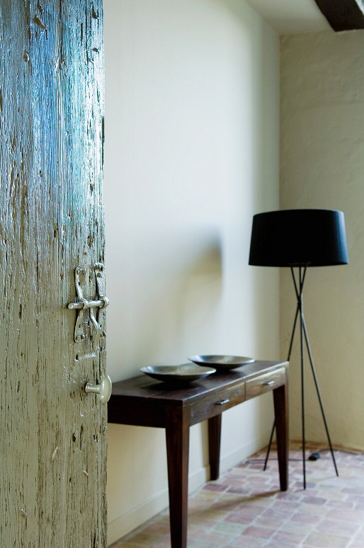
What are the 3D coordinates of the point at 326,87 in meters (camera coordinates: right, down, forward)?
(1.20, -1.56, 5.14)

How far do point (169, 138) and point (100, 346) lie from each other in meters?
2.17

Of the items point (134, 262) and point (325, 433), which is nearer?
point (134, 262)

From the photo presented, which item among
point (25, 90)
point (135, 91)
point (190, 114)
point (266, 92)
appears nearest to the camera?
point (25, 90)

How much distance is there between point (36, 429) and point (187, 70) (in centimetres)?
290

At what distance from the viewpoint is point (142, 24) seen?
331cm

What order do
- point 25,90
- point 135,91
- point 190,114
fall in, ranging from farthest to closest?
point 190,114, point 135,91, point 25,90

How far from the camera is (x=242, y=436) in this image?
15.1 ft

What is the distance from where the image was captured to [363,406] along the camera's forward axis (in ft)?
16.3

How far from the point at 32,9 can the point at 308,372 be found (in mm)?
4255

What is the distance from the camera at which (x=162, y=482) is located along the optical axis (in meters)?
3.53

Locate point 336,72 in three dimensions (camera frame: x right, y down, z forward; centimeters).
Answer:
(128, -167, 510)

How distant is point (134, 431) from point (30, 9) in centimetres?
236

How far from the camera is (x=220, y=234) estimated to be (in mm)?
4262

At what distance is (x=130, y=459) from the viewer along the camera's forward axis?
3234 mm

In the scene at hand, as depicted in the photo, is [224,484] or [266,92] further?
[266,92]

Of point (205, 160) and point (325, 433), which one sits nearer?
point (205, 160)

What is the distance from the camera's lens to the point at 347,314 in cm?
505

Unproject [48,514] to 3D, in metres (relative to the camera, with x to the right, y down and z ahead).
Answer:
(-0.32, 0.57, 1.47)

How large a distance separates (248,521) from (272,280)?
226 centimetres

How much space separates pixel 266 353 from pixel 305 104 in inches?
83.5

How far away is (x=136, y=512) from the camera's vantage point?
10.7 ft

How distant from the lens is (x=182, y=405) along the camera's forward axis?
267 centimetres
